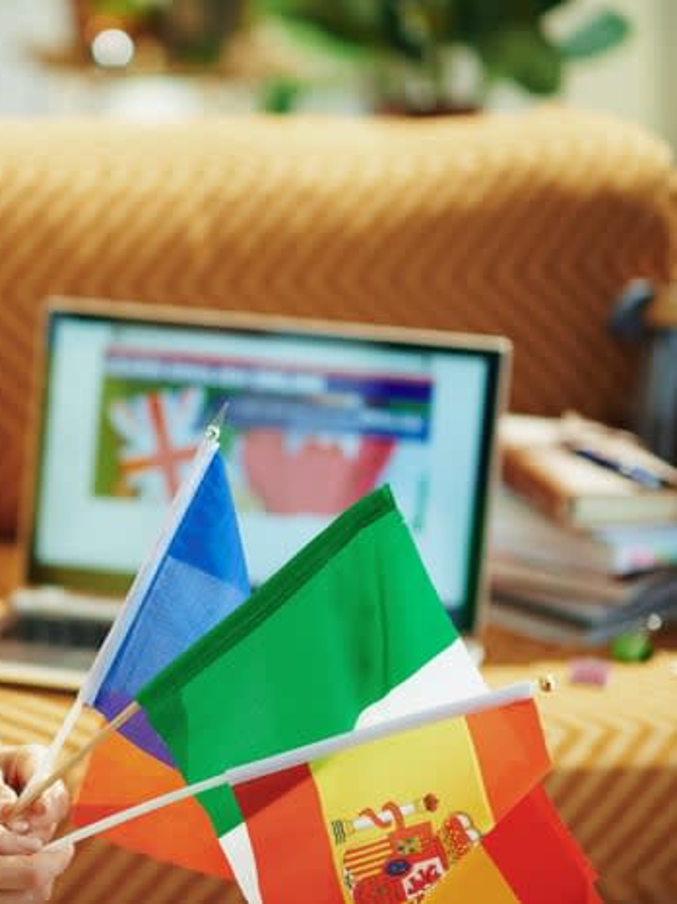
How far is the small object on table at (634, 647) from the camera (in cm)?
167.7
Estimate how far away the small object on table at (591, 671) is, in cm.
163.2
